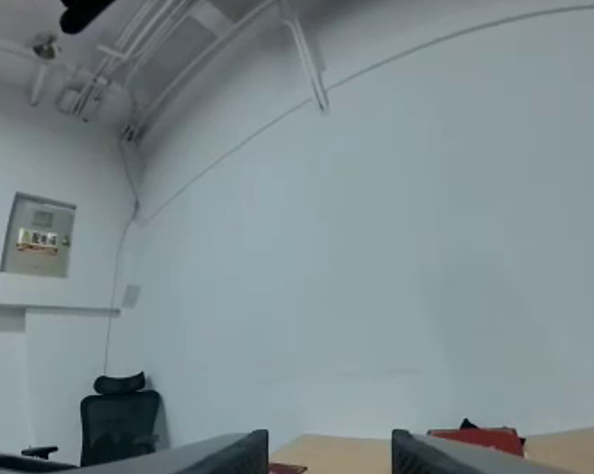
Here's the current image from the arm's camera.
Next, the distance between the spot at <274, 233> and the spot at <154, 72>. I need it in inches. 72.0 inches
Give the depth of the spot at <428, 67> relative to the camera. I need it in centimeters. 89.3 centimeters
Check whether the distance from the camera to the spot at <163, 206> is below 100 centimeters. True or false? false
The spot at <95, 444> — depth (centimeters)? 106.9 centimeters
